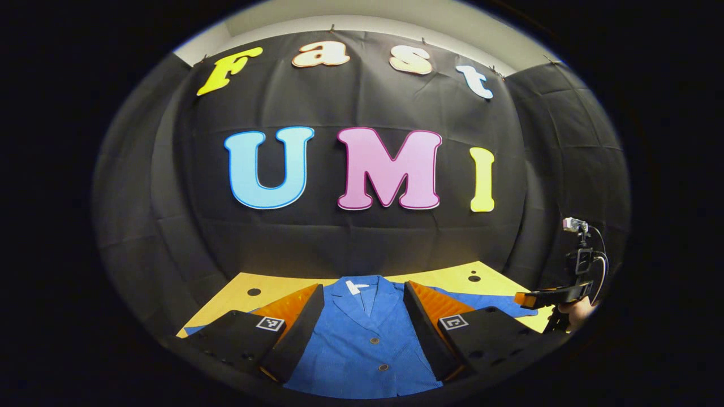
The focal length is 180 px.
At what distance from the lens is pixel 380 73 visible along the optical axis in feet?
1.839

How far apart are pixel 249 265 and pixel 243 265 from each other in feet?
0.113

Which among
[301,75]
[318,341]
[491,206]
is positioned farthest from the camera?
[491,206]

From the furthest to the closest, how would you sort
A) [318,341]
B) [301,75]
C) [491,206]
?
[491,206], [301,75], [318,341]

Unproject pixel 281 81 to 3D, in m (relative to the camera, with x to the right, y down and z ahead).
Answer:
(-0.326, -0.593, 0.519)

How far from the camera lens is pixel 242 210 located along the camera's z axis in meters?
0.592

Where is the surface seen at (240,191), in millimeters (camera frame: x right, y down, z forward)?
(-452, -65, 569)

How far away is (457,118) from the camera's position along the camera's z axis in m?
0.619

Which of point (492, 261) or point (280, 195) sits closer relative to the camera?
point (280, 195)

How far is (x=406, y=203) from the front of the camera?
647 mm

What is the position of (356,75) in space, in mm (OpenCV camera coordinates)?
(-19, -613, 554)

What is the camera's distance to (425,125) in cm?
61.2

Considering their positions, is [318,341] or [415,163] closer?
[318,341]

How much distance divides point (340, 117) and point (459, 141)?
1.624 ft

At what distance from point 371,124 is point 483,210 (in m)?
0.642

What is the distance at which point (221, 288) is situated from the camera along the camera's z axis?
63.7cm

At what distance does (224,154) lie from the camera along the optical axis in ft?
1.757

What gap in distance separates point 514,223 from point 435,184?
1.981ft

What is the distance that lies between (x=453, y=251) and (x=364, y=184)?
514 mm

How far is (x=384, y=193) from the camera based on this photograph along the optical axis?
634 mm

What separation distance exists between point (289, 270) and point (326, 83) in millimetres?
869

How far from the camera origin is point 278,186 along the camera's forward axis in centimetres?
58.8

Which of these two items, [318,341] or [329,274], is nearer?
[318,341]
